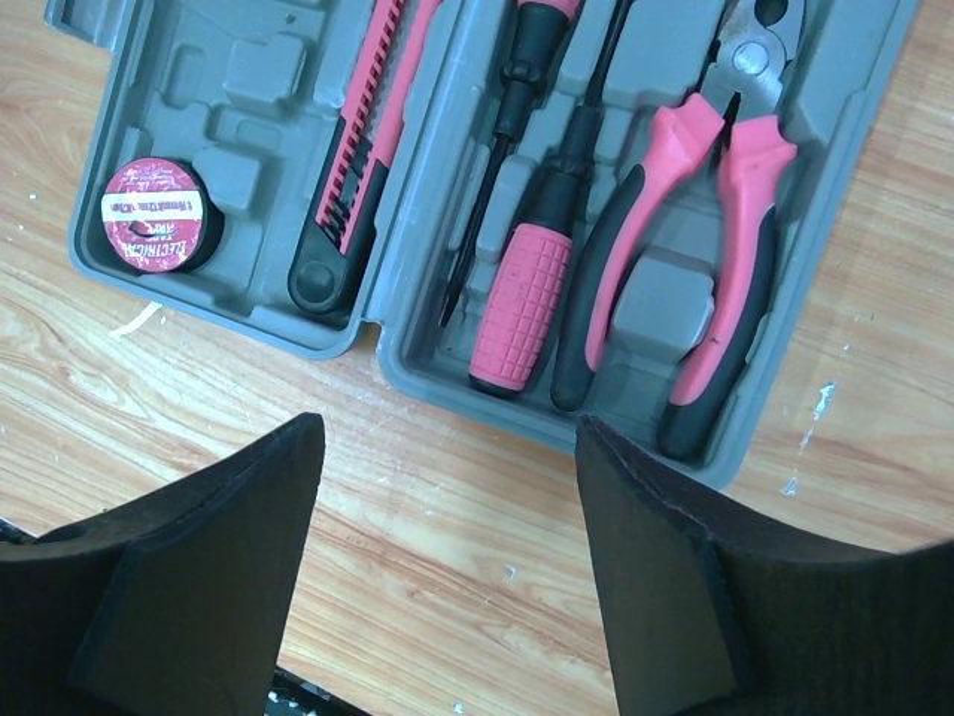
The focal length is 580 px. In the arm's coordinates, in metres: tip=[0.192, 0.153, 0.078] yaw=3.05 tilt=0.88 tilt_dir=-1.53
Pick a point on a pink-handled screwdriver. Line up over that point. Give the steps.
Pink-handled screwdriver: at (528, 284)
Going straight down, the gripper lands at: (474, 413)
Error right in the picture ≈ 0.018 m
Error up in the picture ≈ 0.042 m
Picture right, in the arm's axes = (cos(yaw), sin(yaw)) = (cos(3.05), sin(3.05)) = (-0.996, 0.091)
Picture up, in the arm's axes = (-sin(yaw), cos(yaw)) = (-0.091, -0.996)
Move = error right × picture right + error up × picture up = 0.018 × (-0.996, 0.091) + 0.042 × (-0.091, -0.996) = (-0.022, -0.040) m
New position = tip + move = (0.192, 0.153) + (-0.022, -0.040) = (0.170, 0.113) m
Distance to move = √((-0.022)² + (-0.040)²) = 0.046 m
Lined up before the move (within 0.02 m)? 0.046 ≥ 0.02, so no
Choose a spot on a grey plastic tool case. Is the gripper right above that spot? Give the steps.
Grey plastic tool case: at (230, 88)
Going straight down, the gripper lands at: (474, 413)
Error right in the picture ≈ -0.090 m
Error up in the picture ≈ 0.115 m
Picture right, in the arm's axes = (cos(yaw), sin(yaw)) = (cos(3.05), sin(3.05)) = (-0.996, 0.091)
Picture up, in the arm's axes = (-sin(yaw), cos(yaw)) = (-0.091, -0.996)
Move = error right × picture right + error up × picture up = -0.090 × (-0.996, 0.091) + 0.115 × (-0.091, -0.996) = (0.079, -0.123) m
New position = tip + move = (0.192, 0.153) + (0.079, -0.123) = (0.271, 0.030) m
Distance to move = √(0.079² + (-0.123)²) = 0.146 m
Lined up (within 0.02 m)? 0.146 ≥ 0.02, so no
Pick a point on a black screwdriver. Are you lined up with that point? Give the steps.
Black screwdriver: at (544, 21)
Going straight down, the gripper lands at: (474, 413)
Error right in the picture ≈ 0.024 m
Error up in the picture ≈ 0.127 m
Picture right, in the arm's axes = (cos(yaw), sin(yaw)) = (cos(3.05), sin(3.05)) = (-0.996, 0.091)
Picture up, in the arm's axes = (-sin(yaw), cos(yaw)) = (-0.091, -0.996)
Move = error right × picture right + error up × picture up = 0.024 × (-0.996, 0.091) + 0.127 × (-0.091, -0.996) = (-0.035, -0.124) m
New position = tip + move = (0.192, 0.153) + (-0.035, -0.124) = (0.157, 0.029) m
Distance to move = √((-0.035)² + (-0.124)²) = 0.129 m
Lined up (within 0.02 m)? 0.129 ≥ 0.02, so no
